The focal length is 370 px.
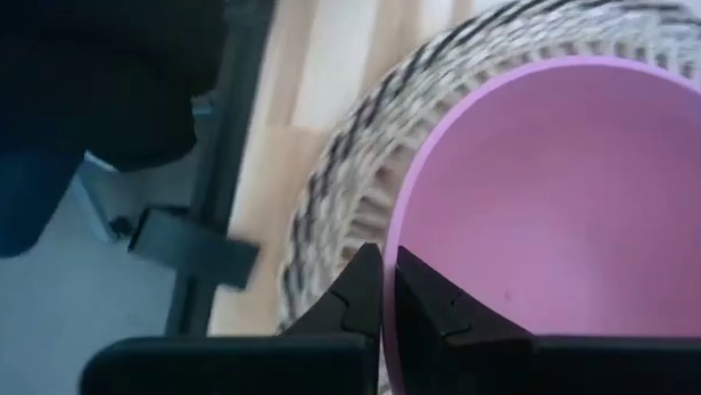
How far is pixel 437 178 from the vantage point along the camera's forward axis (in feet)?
0.41

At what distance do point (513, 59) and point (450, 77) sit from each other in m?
0.04

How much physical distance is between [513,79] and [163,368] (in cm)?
11.2

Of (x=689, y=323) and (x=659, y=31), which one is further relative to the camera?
(x=659, y=31)

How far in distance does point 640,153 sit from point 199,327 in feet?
0.66

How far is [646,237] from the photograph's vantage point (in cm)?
13.3

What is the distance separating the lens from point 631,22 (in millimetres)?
217

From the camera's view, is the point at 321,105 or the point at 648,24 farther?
the point at 648,24

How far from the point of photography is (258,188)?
0.621 feet

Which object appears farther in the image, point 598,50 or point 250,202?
point 598,50

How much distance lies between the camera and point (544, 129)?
128 millimetres

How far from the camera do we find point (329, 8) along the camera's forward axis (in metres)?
0.20

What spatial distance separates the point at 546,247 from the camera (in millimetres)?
136

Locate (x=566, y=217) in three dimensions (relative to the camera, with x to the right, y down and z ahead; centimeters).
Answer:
(8.1, 0.8, 13.8)

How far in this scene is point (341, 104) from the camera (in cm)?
19.7

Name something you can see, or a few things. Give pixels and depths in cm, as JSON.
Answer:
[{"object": "pink bowl", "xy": [553, 195], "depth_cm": 13.7}]

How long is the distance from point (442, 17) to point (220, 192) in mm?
155

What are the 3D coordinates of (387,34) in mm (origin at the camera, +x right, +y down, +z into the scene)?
(20, -90, 203)
